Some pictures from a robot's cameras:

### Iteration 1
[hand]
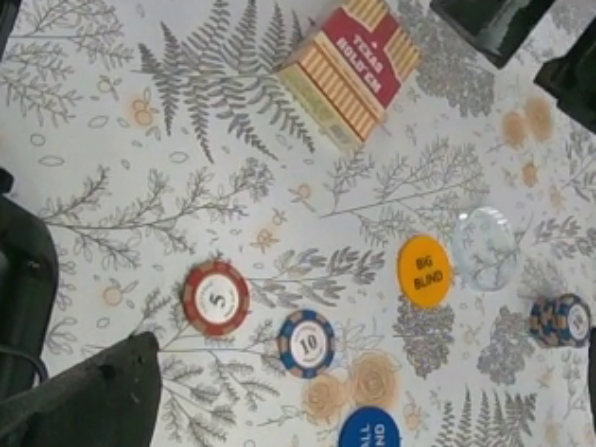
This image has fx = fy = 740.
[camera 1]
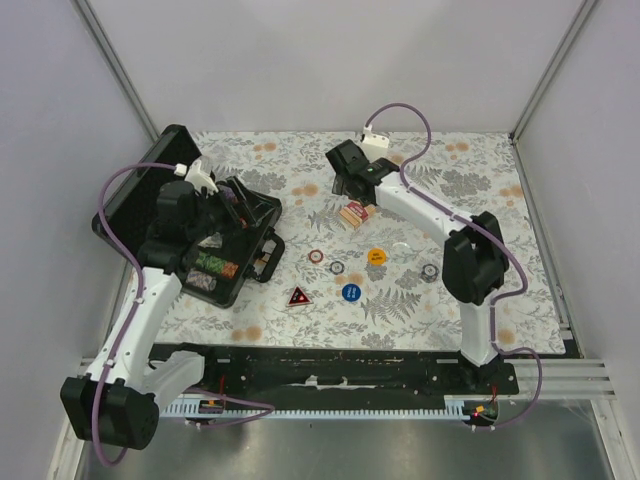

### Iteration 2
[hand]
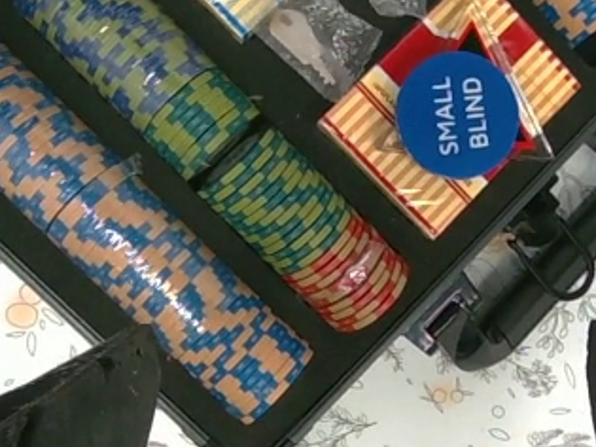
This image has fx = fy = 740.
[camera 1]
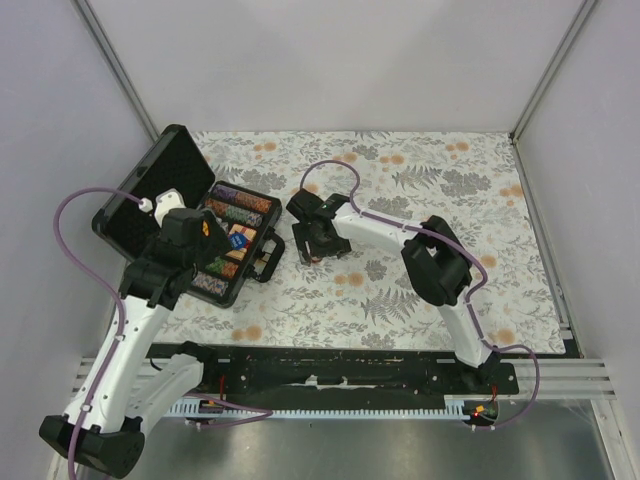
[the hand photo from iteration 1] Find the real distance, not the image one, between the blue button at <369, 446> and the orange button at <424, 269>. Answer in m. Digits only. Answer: 0.124
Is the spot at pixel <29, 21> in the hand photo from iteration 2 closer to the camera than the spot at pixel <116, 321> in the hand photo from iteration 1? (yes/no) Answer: yes

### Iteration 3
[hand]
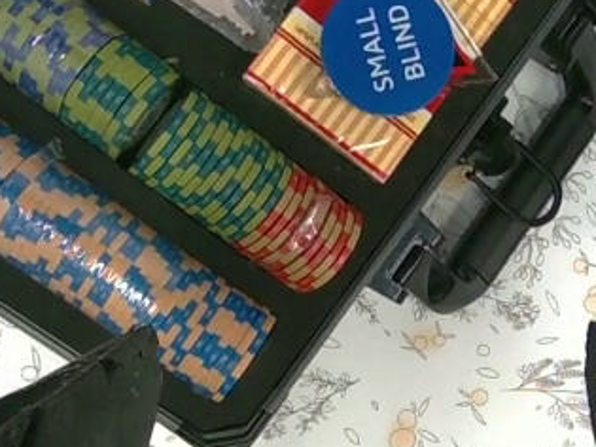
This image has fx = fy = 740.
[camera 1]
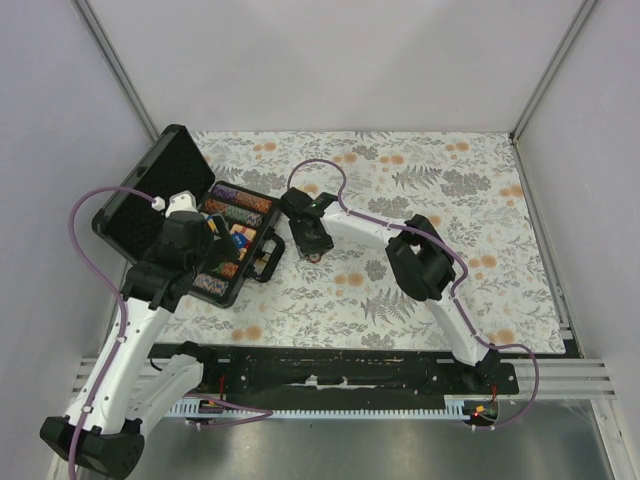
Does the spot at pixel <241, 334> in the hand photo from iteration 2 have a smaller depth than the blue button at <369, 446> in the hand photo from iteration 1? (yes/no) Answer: yes
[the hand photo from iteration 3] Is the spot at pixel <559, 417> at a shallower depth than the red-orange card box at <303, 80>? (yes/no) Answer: no
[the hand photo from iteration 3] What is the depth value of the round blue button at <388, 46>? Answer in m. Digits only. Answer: 0.264
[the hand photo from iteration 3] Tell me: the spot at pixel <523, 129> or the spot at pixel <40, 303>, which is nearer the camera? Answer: spot at pixel <40, 303>
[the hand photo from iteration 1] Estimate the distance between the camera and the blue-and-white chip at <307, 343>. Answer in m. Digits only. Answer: 0.434
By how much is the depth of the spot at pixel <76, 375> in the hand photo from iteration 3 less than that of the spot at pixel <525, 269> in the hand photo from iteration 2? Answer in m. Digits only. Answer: 0.240
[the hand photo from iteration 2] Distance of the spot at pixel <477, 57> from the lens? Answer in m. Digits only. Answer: 0.280
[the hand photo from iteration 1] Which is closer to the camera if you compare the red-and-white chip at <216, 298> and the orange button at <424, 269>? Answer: red-and-white chip
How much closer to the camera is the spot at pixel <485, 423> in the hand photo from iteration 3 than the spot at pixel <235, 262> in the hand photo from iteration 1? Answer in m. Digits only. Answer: 0.069
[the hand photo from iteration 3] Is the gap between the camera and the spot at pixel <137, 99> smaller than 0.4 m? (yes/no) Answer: yes
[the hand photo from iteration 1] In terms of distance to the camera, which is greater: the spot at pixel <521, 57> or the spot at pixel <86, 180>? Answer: spot at pixel <521, 57>
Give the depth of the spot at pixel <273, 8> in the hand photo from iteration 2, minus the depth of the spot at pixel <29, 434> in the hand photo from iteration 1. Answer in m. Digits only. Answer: 0.190
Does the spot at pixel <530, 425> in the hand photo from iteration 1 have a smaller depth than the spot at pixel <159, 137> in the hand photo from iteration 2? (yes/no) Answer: no
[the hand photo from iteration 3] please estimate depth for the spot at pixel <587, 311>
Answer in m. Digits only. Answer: 0.353
